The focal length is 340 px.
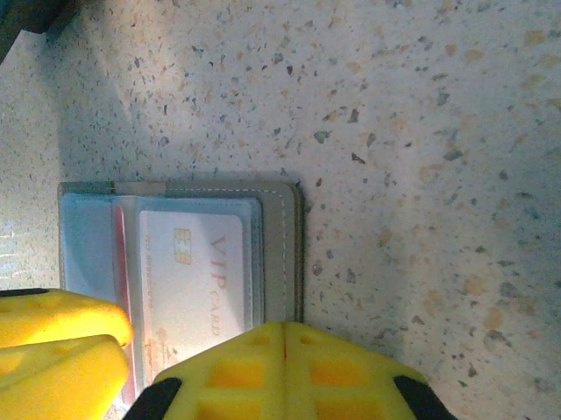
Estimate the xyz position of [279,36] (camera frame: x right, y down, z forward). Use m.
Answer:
(-0.001, -0.049, 0.094)

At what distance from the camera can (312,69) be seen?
88 mm

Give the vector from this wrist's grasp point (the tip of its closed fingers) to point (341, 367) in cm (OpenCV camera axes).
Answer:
(1.1, -0.2, -2.2)

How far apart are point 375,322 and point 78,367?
0.262 feet

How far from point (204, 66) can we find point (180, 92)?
1.5 cm

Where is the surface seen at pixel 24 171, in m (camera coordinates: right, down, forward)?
(-0.187, -0.031, 0.247)

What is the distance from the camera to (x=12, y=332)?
0.111 m

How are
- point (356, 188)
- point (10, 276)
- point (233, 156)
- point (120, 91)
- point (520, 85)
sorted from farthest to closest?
1. point (10, 276)
2. point (120, 91)
3. point (233, 156)
4. point (356, 188)
5. point (520, 85)

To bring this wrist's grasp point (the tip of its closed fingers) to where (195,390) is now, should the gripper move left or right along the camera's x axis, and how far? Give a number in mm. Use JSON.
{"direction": "left", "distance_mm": 17}

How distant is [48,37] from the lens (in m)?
0.200

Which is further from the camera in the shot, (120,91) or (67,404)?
(120,91)

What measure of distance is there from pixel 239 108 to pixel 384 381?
3.25 inches

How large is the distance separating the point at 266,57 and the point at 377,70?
0.035 metres

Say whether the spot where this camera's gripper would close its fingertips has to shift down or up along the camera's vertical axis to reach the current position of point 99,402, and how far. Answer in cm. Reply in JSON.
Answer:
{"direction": "down", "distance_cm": 1.8}

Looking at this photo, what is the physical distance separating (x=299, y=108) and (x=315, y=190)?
0.88 inches

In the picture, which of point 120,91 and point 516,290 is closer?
point 516,290

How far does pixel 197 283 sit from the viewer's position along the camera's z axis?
110 millimetres

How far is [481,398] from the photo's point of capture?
68 mm

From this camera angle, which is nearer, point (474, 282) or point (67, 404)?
point (474, 282)

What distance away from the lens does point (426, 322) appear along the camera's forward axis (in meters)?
0.074

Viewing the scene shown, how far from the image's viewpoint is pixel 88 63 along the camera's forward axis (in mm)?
169

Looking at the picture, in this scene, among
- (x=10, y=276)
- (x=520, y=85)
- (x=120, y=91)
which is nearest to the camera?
(x=520, y=85)

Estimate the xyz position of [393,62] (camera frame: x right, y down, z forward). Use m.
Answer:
(0.024, -0.033, 0.075)

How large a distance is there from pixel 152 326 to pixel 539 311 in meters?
0.118

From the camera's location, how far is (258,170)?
0.102 m

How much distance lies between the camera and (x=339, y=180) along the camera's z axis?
8.5 centimetres

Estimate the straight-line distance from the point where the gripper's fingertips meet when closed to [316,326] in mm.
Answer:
9
